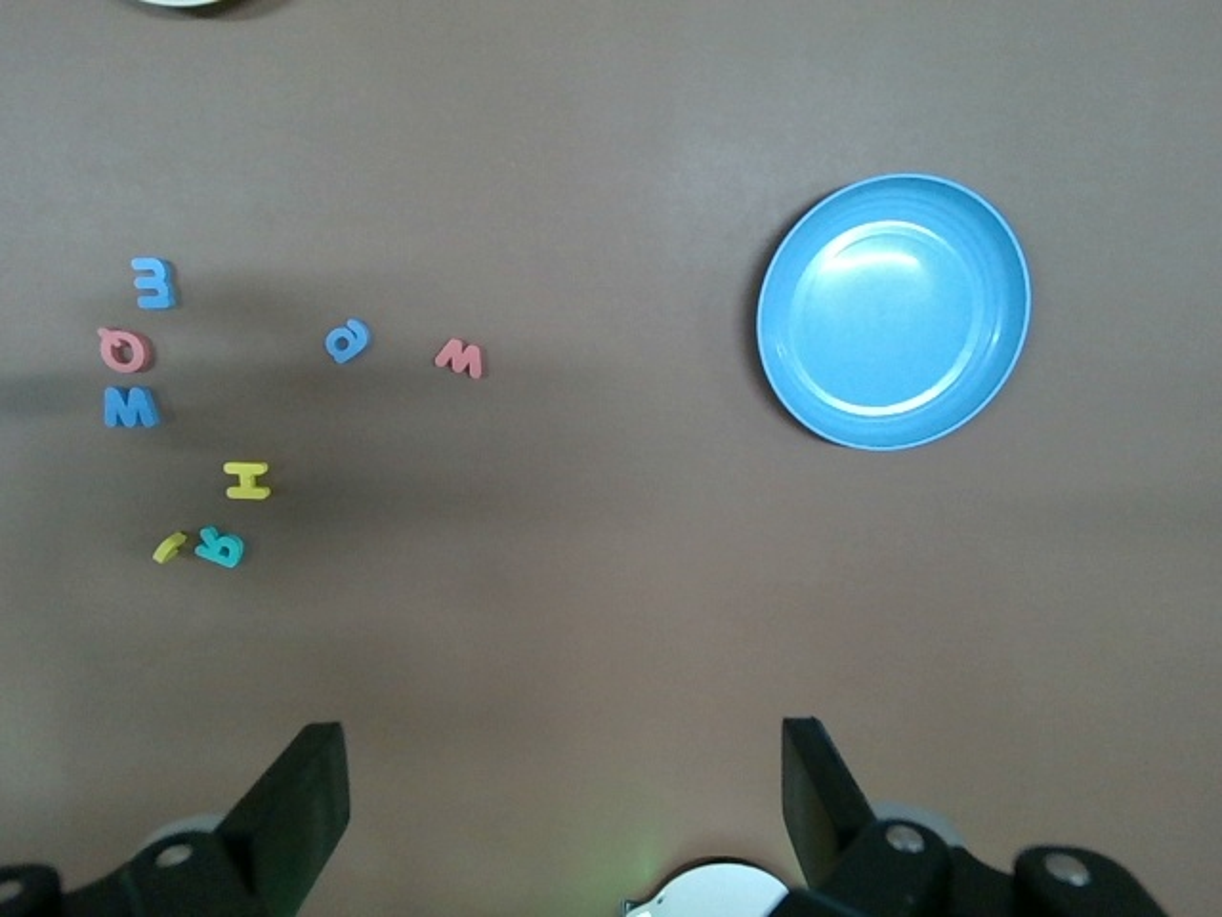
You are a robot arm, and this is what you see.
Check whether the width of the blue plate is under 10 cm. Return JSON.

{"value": false}

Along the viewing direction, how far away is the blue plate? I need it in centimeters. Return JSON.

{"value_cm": 54.0}

